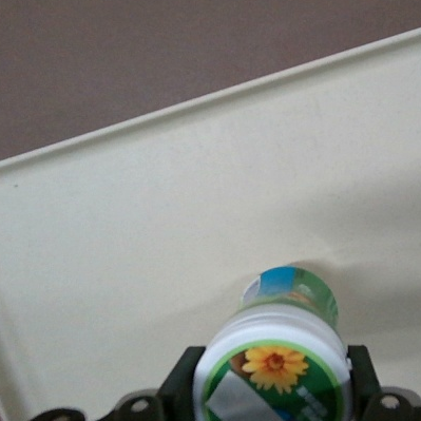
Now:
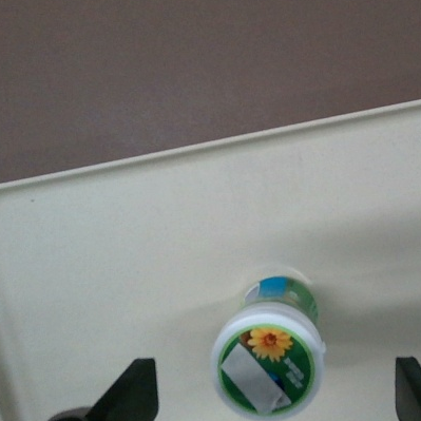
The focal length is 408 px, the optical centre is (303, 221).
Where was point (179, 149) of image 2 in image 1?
[172, 108]
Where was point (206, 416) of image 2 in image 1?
out of view
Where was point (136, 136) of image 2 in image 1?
[122, 99]
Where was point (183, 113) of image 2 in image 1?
[173, 65]
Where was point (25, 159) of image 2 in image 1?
[2, 139]
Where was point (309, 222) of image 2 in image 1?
[335, 183]
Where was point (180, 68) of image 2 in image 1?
[164, 9]
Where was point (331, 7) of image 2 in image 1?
out of view
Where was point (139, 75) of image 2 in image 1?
[118, 24]
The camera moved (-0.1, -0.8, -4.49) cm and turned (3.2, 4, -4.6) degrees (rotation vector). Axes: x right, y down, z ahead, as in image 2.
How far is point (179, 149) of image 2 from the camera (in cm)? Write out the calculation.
Match in image 1: (172, 108)
Lens distortion: small
With the camera's turn undone = (172, 108) rotated by (-3.2, -4, 4.6) degrees = (151, 118)
Disparity in y = 118 - 149 = -31 px
Pixels from centre = 118 - 221 = -103 px
Depth = (focal length * move down - pixels from centre * move ahead) / disparity = (408 * (-0.8) - (-103) * (-4.49)) / (-31) = (-326.4 - 462.47) / (-31) = -788.87 / (-31) = 25.4 cm
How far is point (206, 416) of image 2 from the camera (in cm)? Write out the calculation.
Match in image 1: out of view, so can't triangulate
Estimated depth ~ 28.1 cm
